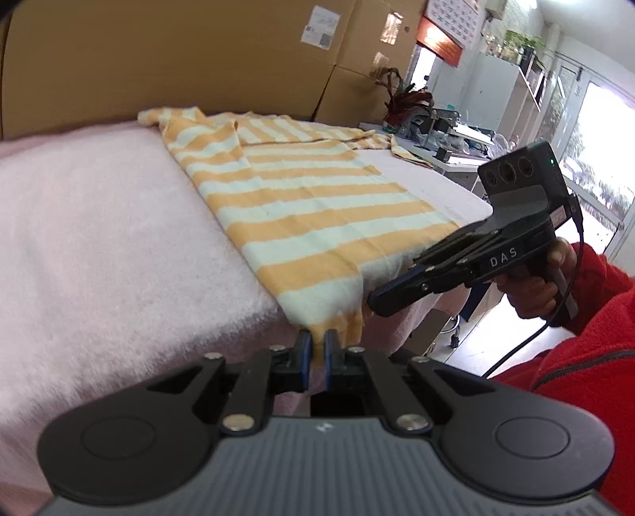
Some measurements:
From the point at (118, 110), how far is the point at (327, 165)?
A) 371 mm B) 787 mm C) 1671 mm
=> A
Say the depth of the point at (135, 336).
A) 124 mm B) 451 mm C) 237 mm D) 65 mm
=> A
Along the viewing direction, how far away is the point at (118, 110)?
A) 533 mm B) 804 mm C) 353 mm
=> C
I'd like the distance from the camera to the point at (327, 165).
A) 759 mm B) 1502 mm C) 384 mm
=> C
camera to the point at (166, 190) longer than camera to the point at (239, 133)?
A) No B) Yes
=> A
